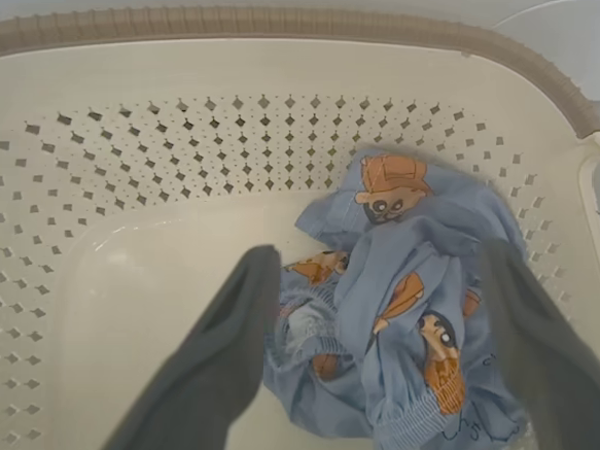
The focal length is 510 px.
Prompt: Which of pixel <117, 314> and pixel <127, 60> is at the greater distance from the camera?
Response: pixel <117, 314>

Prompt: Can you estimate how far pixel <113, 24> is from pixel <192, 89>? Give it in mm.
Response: 43 mm

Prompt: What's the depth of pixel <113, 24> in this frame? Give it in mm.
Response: 210 mm

